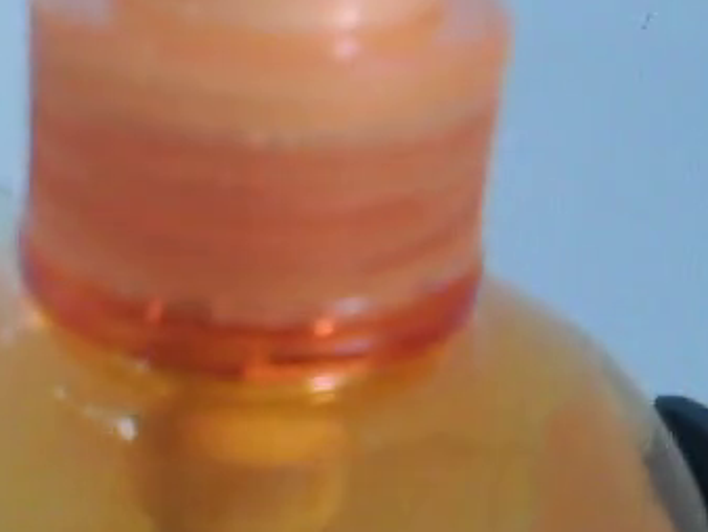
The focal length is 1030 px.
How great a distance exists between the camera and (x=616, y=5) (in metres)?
0.405

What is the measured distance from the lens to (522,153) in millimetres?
438

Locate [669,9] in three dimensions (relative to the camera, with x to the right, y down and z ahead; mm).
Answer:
(118, -97, 398)

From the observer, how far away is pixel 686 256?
0.425m

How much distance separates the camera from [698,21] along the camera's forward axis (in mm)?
395

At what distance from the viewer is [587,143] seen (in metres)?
0.424

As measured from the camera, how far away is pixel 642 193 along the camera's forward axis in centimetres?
42.4

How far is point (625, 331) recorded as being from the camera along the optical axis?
44.2 centimetres

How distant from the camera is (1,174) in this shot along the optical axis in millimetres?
646

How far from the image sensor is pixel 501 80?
0.437 metres
